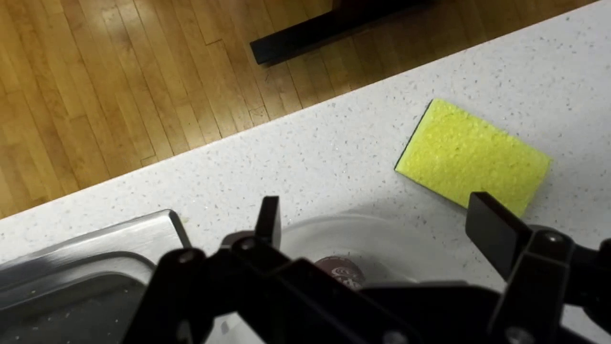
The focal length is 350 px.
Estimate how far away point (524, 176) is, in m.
0.30
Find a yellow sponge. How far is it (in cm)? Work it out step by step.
Position in the image: (463, 158)
Edges: (414, 132), (533, 195)
Size in the image = √((533 − 414)² + (195 − 132)²) = 135 px
Physical size ≈ 11.4 cm
Distance = focal length × physical size / size in the image = 350 × 11.4 / 135 = 29.6 cm
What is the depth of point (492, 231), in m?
0.14
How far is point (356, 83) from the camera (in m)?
1.14
